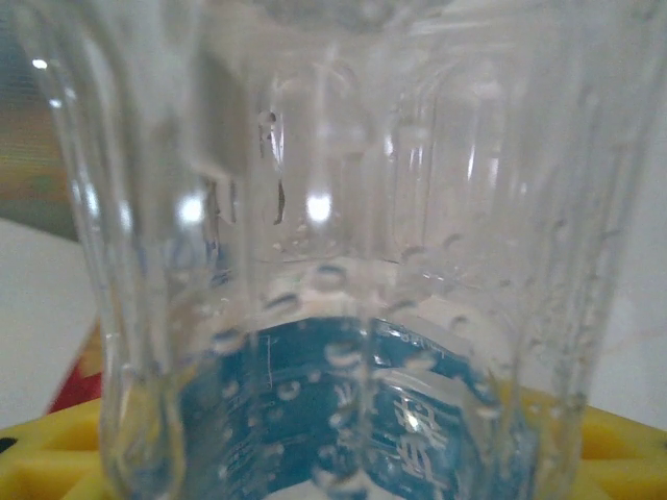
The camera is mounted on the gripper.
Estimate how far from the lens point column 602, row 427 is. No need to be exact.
3 in
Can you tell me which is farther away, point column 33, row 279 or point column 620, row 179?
point column 33, row 279
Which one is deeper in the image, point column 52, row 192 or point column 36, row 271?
point column 36, row 271
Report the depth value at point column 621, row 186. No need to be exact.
12 in
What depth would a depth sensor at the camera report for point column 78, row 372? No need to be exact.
12 in
